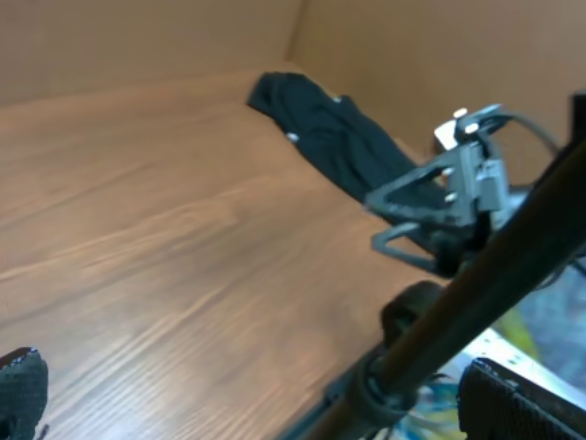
> Give the 3D distance separating the spot at pixel (x=145, y=322) and the spot at pixel (x=219, y=43).
28.9 in
> Camera distance of the spot at pixel (x=237, y=224)?
28.9 in
> What distance separates the spot at pixel (x=399, y=30) from the camera?
39.2 in
> Tell me whether the spot at pixel (x=145, y=322) is closer to the camera than the spot at pixel (x=53, y=116). True or false?
True
> Less than 9.8 in between the lens and the spot at pixel (x=179, y=316)? True or false?
False
> what depth is the spot at pixel (x=299, y=7) at
45.0 in
> what depth is the spot at pixel (x=219, y=43) at
40.7 in
